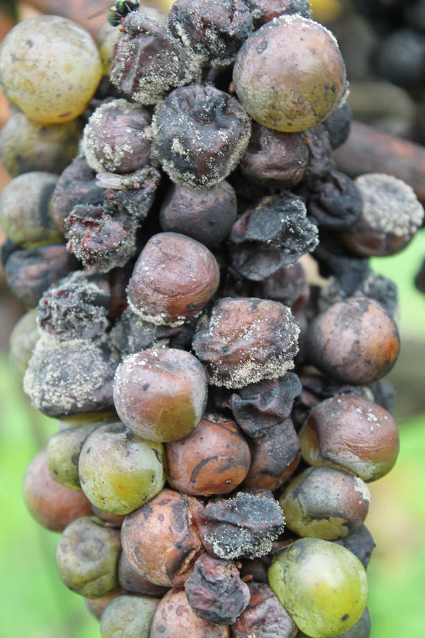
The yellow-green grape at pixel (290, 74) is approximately 1.6 centimetres in width.
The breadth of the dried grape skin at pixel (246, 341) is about 1.6 centimetres.
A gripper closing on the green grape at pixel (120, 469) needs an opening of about 1.3 centimetres.
